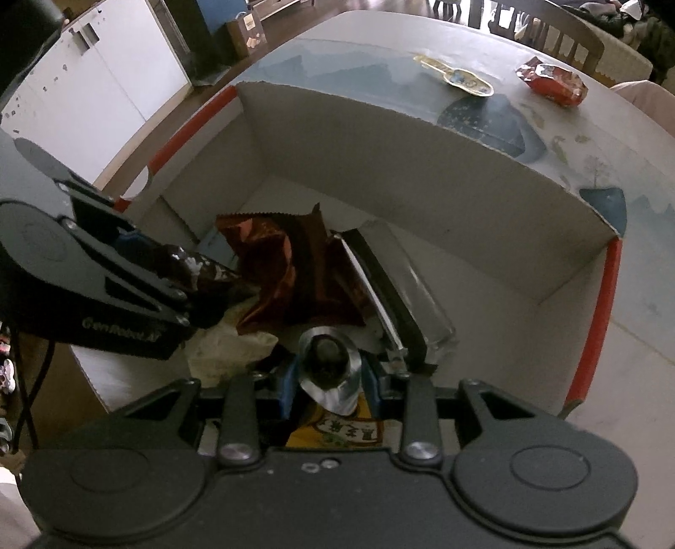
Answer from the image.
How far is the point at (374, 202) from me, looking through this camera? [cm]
24.2 cm.
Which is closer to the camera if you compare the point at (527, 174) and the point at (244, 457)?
The point at (244, 457).
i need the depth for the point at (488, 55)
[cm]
34.5 cm.
